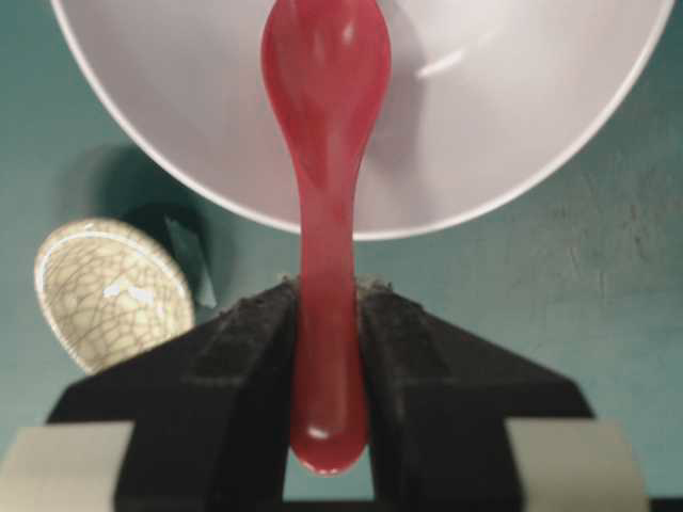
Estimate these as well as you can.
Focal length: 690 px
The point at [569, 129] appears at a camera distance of 0.180 meters.
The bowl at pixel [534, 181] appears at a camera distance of 0.183 meters.
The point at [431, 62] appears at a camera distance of 0.218 meters.
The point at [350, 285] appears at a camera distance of 0.154 meters.
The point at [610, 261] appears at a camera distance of 0.266 meters.
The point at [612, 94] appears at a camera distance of 0.171 meters.
